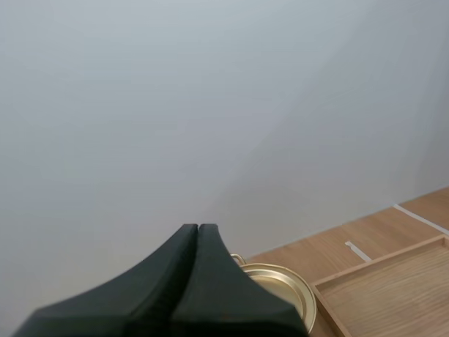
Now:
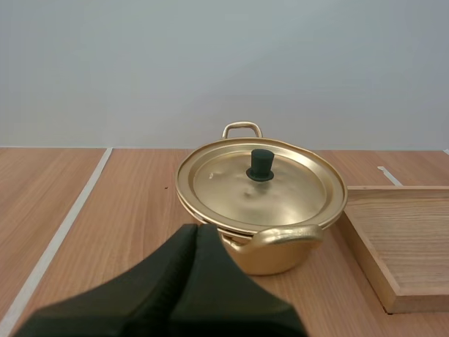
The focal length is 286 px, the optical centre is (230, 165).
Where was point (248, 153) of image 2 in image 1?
hidden
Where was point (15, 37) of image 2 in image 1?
[35, 242]
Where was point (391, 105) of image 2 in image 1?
[337, 189]
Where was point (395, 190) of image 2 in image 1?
[360, 269]
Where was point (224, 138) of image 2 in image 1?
hidden
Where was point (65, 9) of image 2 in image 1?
[70, 211]
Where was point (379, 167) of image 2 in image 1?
[346, 243]
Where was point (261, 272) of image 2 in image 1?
out of view
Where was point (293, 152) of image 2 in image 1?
[270, 270]
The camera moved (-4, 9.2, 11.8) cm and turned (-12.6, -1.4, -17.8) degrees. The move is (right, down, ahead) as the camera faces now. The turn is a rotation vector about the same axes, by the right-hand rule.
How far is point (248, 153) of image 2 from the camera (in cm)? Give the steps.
Same point in image 1: hidden, so can't triangulate
Depth by eye ≈ 34.0 cm
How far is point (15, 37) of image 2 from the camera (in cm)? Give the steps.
Same point in image 1: (35, 242)
Lens distortion: small
Corrected for the turn = (35, 242) rotated by (12.6, 1.4, 17.8) degrees = (43, 118)
Shift in y = 118 - 37 = 81 px
Pixels from centre = 118 - 165 = -47 px
Depth = (focal length · move down - pixels from centre · move ahead) / shift = (286 · 9.2 - (-47) · 11.8) / 81 = (2631.2 - (-554.6)) / 81 = 3185.8 / 81 = 39.3 cm
